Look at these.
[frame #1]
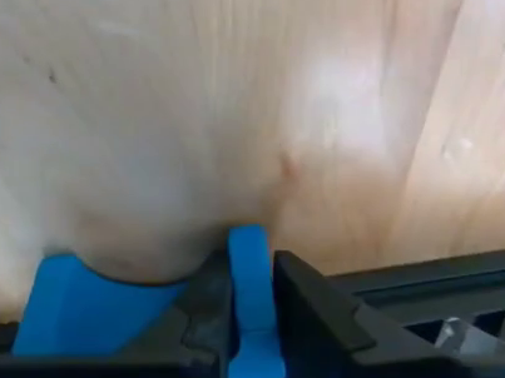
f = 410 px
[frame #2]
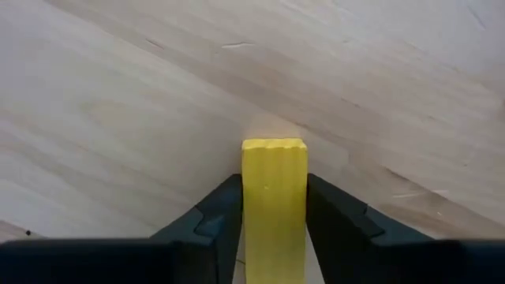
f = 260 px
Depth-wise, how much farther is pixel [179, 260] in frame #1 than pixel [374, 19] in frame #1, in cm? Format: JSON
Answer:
{"result_cm": 4.0}
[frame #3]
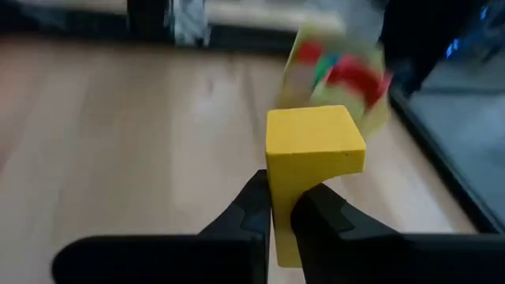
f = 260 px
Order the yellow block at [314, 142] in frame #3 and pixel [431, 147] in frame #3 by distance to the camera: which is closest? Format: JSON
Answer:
{"result": "yellow block at [314, 142] in frame #3"}
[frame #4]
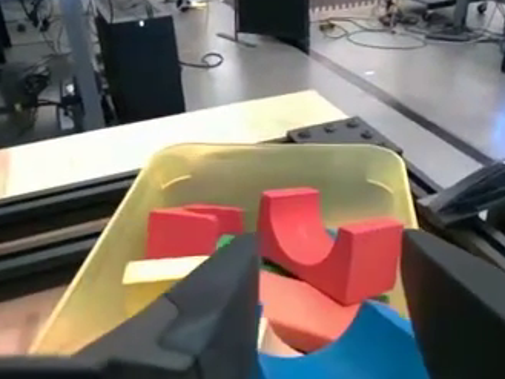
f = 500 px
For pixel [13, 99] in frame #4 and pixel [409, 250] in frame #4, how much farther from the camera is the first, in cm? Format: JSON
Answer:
{"result_cm": 212.9}
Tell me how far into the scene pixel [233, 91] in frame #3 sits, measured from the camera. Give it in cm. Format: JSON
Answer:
{"result_cm": 33.9}
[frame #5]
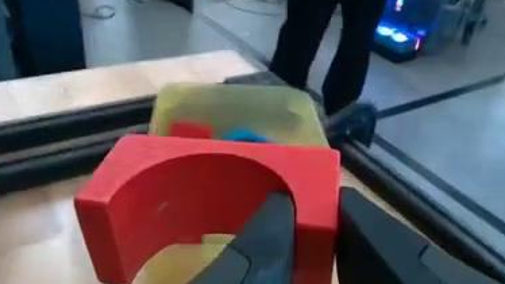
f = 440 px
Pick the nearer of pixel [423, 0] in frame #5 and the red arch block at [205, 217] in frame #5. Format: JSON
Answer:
{"result": "red arch block at [205, 217] in frame #5"}
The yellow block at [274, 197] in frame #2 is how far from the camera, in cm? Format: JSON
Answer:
{"result_cm": 9.3}
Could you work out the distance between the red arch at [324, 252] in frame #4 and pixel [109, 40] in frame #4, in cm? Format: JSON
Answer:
{"result_cm": 181.4}
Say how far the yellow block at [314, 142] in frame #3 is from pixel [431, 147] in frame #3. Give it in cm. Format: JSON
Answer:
{"result_cm": 34.9}
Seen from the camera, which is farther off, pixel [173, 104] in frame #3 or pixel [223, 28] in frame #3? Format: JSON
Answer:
{"result": "pixel [223, 28] in frame #3"}
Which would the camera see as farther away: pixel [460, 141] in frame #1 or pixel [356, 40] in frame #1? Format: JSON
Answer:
{"result": "pixel [460, 141] in frame #1"}
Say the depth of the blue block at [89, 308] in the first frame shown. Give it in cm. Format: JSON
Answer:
{"result_cm": 9.5}
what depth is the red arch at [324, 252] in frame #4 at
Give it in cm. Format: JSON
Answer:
{"result_cm": 20.2}
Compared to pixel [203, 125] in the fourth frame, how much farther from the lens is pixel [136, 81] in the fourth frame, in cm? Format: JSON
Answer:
{"result_cm": 147.5}
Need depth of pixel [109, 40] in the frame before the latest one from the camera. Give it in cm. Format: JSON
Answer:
{"result_cm": 183.4}
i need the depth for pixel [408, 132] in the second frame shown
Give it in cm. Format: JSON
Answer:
{"result_cm": 10.3}
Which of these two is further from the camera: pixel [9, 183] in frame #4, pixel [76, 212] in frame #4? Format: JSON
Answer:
{"result": "pixel [9, 183] in frame #4"}
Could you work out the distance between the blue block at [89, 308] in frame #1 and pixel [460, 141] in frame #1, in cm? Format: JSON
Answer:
{"result_cm": 9.6}
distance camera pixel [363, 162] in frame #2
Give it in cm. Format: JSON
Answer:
{"result_cm": 10.6}
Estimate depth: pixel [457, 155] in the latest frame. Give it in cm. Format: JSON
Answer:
{"result_cm": 201.4}
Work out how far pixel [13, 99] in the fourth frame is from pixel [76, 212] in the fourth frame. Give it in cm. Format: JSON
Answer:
{"result_cm": 217.3}
